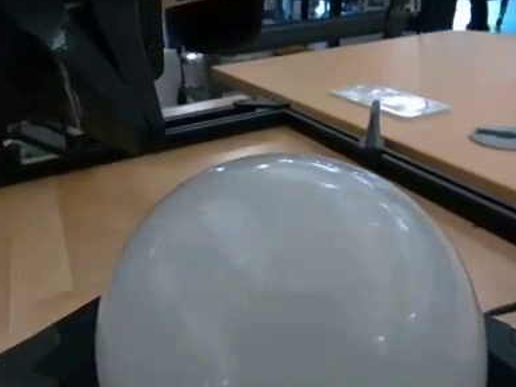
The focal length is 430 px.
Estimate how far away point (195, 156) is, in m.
0.509
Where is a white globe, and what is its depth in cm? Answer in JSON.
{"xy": [291, 335], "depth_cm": 6.0}
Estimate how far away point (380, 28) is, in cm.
230.0
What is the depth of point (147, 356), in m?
0.063
